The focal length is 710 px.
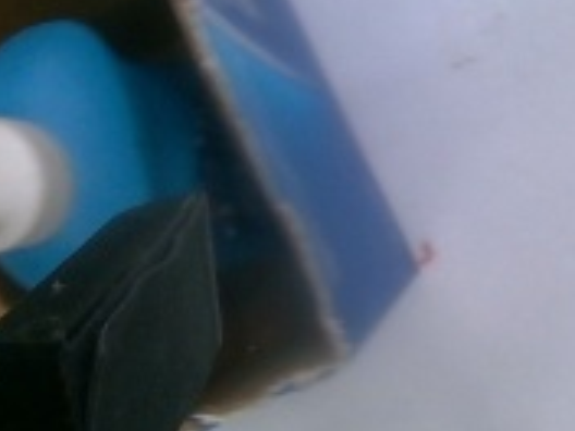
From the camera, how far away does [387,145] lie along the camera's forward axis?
0.349m

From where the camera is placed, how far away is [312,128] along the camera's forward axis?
271mm

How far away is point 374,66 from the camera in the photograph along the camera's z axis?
347 mm

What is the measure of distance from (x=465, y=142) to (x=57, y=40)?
195mm

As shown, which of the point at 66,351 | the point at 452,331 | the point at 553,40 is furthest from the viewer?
the point at 452,331

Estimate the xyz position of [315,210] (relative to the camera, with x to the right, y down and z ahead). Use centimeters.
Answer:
(0.9, -0.2, 22.1)

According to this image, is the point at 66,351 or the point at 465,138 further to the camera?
the point at 465,138

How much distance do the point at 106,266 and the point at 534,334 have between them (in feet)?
0.967

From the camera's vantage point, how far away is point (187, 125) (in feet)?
0.837

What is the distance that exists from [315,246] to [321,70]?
17.0 centimetres

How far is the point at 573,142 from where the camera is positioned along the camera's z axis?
1.063 feet

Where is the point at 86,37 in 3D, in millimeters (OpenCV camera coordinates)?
(-57, -52, 220)

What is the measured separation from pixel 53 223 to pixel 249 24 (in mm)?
101

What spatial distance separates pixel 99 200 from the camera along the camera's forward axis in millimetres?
200

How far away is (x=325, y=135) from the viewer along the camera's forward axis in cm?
28.7

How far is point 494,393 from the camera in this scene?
1.129ft

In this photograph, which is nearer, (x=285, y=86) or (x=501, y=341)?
(x=285, y=86)

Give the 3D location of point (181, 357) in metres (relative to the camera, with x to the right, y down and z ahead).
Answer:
(-0.013, 0.018, 0.093)

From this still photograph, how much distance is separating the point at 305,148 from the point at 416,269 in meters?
0.129

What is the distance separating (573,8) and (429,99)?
81 mm

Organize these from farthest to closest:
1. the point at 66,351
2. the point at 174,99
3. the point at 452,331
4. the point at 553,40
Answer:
the point at 452,331 > the point at 553,40 > the point at 174,99 > the point at 66,351

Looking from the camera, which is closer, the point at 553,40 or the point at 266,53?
the point at 266,53

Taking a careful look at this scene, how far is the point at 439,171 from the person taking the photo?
1.124ft
